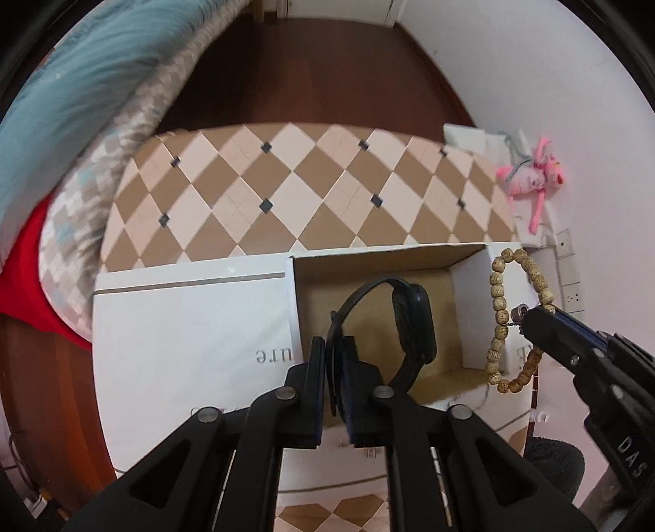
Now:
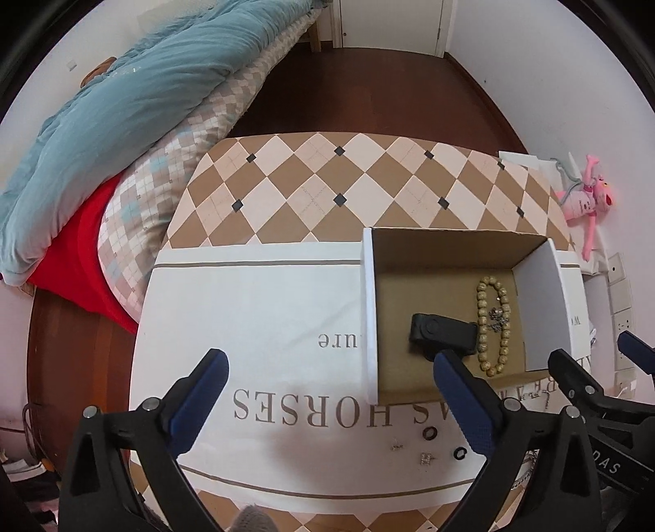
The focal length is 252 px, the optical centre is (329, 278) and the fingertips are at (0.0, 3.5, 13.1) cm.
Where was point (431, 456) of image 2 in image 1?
[375, 450]
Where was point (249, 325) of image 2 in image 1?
[189, 346]
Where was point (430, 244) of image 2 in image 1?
[356, 262]
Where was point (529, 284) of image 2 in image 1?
[465, 286]
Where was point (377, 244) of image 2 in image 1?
[300, 268]
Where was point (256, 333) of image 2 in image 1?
[196, 353]
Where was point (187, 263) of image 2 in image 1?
[123, 288]
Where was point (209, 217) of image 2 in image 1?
[138, 234]
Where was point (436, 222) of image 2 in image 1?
[367, 224]
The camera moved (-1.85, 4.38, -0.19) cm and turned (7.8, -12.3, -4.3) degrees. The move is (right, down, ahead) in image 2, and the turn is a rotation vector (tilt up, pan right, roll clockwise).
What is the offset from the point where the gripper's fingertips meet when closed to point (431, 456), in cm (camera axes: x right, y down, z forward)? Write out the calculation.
In image 1: (375, 450)
Lens distortion: large, but it has little effect on this depth
With the camera's turn undone = (375, 450) rotated by (-7.8, 12.3, 4.3) degrees = (426, 526)
Disparity in y = 526 − 456 = 70 px
Pixels from centre = 526 − 278 = 248 px
Depth = (focal length × move down − pixels from centre × move ahead) ÷ disparity = (252 × 4.38 − 248 × (-0.19)) ÷ 70 = (1103.76 − (-47.12)) ÷ 70 = 1150.88 ÷ 70 = 16.4 cm
Right of the camera ≈ 8.9 cm
Down from the camera ≈ 15.5 cm
Offset = (right, down, depth) − fingertips = (8.9, 15.5, 16.4) − (0.0, 3.5, 13.1) = (8.9, 12.0, 3.3) cm
Between the fingers? no
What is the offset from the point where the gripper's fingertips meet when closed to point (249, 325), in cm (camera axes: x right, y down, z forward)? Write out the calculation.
In image 1: (189, 346)
Lens distortion: too large to triangulate
Estimated depth ≈ 22.8 cm
Right of the camera ≈ -7.5 cm
Down from the camera ≈ 4.5 cm
Offset = (right, down, depth) − fingertips = (-7.5, 4.5, 22.8) − (0.0, 3.5, 13.1) = (-7.5, 1.0, 9.7) cm
Between the fingers? no
